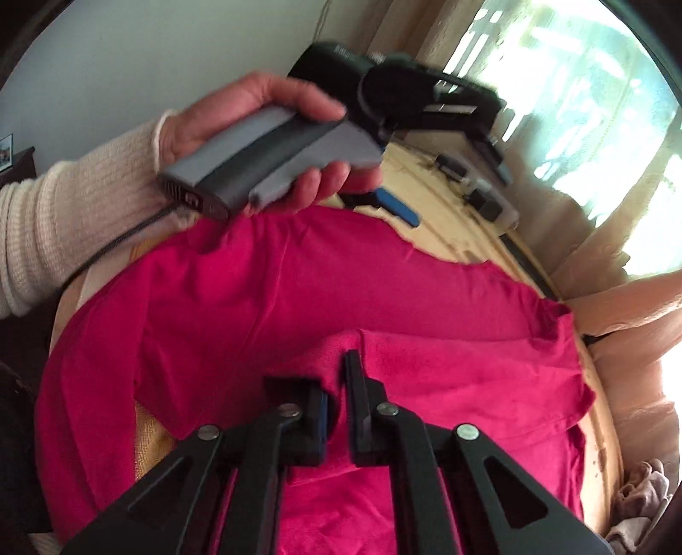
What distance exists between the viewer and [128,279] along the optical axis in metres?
0.12

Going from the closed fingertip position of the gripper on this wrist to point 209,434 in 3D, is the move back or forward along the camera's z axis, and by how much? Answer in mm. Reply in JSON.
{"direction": "back", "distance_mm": 64}

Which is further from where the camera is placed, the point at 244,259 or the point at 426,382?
the point at 244,259

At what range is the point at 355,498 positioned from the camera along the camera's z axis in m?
0.10

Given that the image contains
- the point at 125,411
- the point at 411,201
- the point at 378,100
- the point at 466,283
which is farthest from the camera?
the point at 411,201

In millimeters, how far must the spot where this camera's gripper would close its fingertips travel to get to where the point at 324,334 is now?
38

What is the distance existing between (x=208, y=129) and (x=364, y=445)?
15.3cm

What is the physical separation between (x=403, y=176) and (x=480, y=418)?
0.37 metres

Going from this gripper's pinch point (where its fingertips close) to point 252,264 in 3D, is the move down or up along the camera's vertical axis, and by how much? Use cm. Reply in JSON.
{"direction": "up", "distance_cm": 5.4}

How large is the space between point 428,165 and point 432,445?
54.3 centimetres

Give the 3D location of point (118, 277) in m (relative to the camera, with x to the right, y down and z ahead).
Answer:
(-0.136, -0.008, 0.121)

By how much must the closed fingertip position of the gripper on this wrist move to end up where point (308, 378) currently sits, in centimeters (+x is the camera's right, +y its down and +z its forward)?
(-1.3, 0.0, -2.3)

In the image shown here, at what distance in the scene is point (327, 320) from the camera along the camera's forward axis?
0.17 m

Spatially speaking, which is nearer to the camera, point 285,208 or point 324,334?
point 285,208

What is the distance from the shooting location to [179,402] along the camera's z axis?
0.11 meters

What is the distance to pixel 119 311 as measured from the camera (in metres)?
0.11

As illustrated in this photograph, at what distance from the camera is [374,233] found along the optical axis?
242mm

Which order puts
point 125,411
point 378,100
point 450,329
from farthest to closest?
point 450,329 > point 378,100 > point 125,411

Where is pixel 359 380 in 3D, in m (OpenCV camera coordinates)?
(0.009, 0.035, 0.099)

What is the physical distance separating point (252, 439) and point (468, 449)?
62 mm

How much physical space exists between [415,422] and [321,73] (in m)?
0.18

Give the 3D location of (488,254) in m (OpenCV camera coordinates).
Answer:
(0.221, -0.053, 0.334)

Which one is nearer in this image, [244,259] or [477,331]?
[244,259]

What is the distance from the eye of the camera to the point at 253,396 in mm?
124

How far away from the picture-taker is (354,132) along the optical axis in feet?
0.46

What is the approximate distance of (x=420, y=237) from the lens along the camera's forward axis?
0.28 meters

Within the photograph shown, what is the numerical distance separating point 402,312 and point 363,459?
14.2cm
